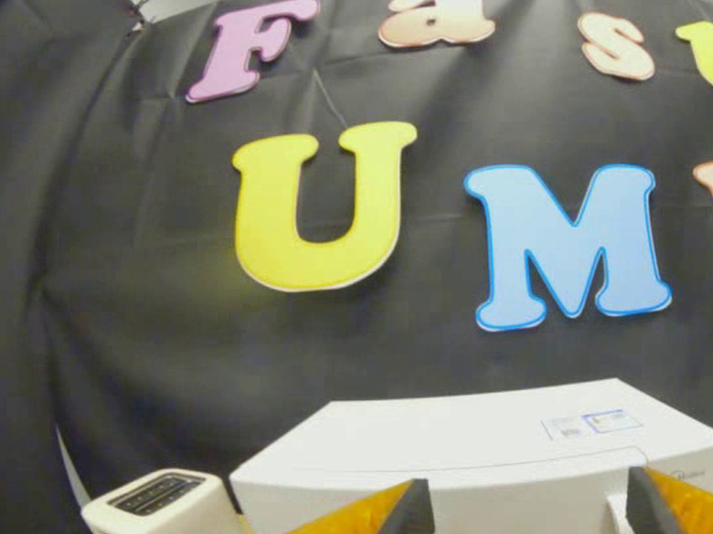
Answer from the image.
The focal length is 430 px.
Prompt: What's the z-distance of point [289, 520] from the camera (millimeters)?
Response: Approximately 296 millimeters

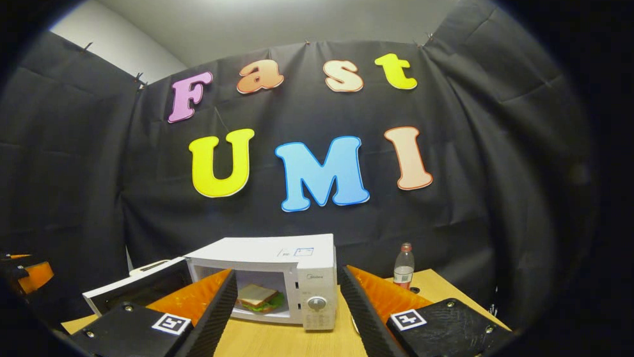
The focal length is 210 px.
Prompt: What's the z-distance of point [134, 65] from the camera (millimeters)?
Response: Approximately 1064 millimeters

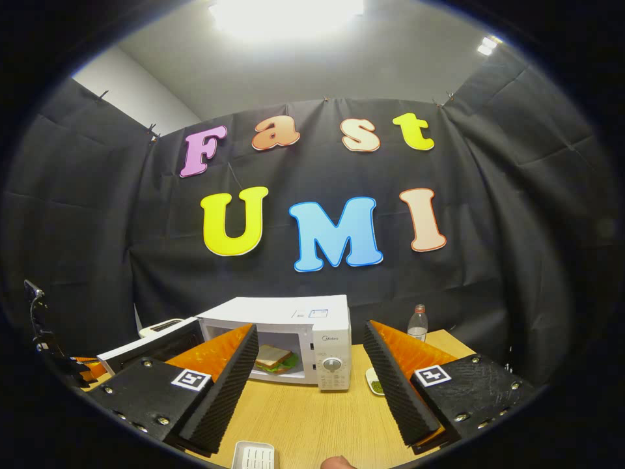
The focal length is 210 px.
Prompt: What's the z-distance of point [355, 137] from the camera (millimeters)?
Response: Approximately 851 millimeters

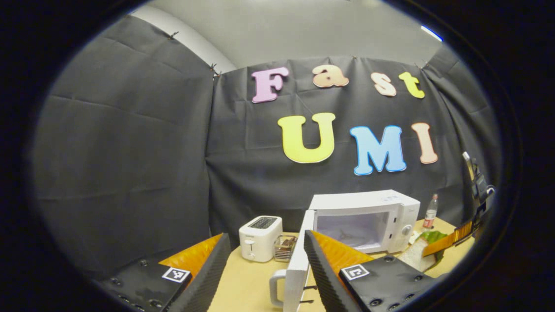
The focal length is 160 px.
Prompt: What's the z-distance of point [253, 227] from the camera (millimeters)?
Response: Approximately 550 millimeters

